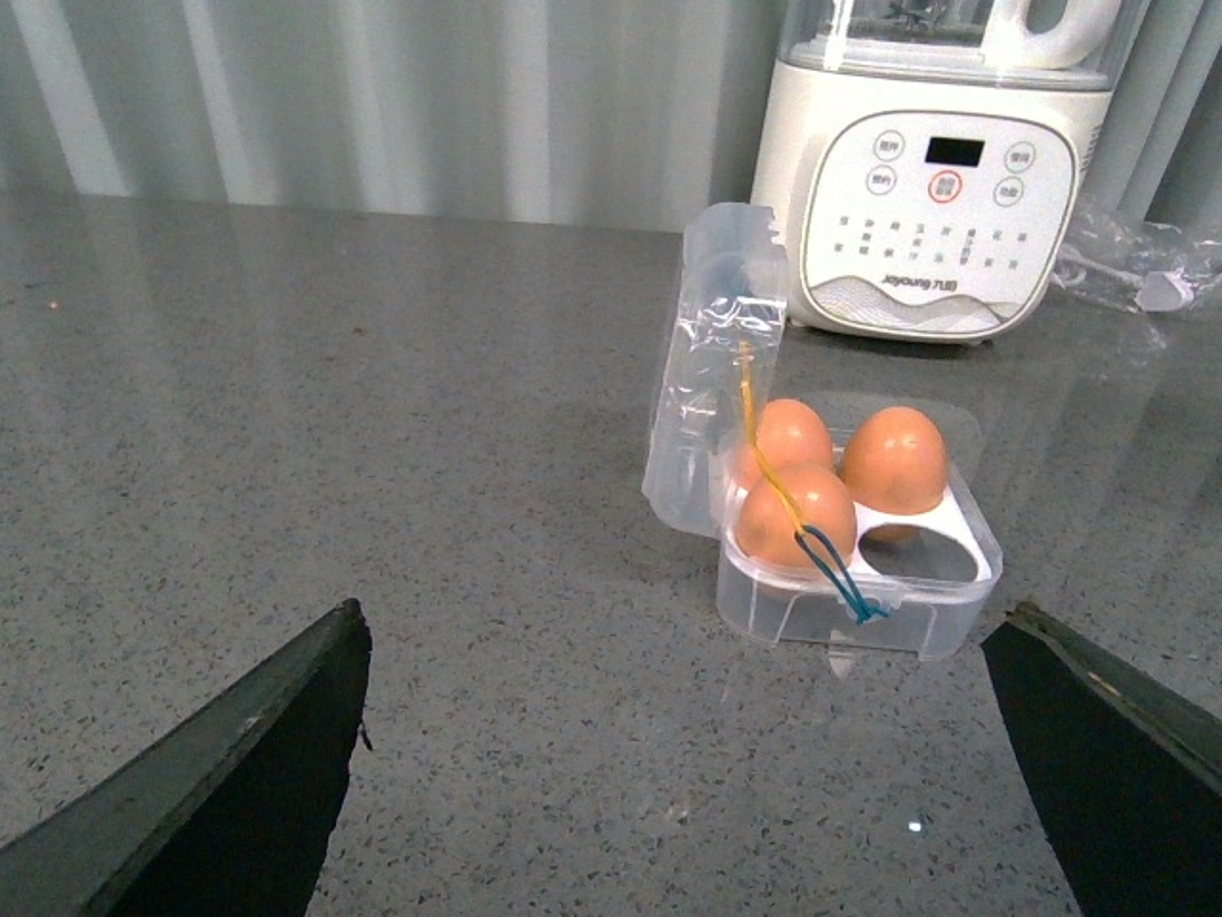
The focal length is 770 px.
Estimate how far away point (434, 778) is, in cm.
23.2
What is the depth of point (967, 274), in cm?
48.2
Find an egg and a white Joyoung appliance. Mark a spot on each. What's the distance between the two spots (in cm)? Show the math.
Egg: at (821, 495), depth ~ 27.2 cm
White Joyoung appliance: at (930, 125), depth ~ 44.3 cm
Gap in the image plane ~ 23.9 cm
Depth gap = 44.3 - 27.2 = 17.1 cm
Distance = sqrt(gap in the image plane**2 + depth gap**2) = sqrt(23.9**2 + 17.1**2) = 29.4 cm
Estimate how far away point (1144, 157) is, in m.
0.71
